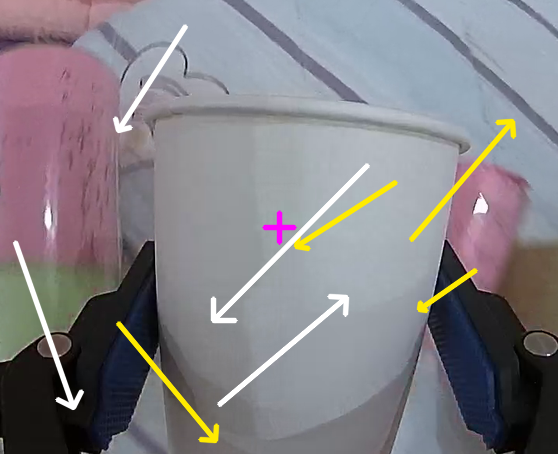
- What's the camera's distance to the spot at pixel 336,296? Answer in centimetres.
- The camera is 8.2cm from the spot at pixel 336,296.
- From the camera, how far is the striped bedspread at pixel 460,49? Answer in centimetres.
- It's 24.6cm away.
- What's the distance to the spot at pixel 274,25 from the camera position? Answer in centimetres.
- 24.2cm.
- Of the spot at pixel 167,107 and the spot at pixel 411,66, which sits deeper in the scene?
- The spot at pixel 411,66 lies farther out.
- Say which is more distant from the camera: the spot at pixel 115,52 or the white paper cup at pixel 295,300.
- The spot at pixel 115,52 is the farther one.
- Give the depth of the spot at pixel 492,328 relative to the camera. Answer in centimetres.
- The depth is 8.1cm.
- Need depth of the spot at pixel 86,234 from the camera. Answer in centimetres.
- Its depth is about 17.2cm.
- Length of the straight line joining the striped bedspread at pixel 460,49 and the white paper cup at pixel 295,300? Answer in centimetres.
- Estimated: 22.2cm.
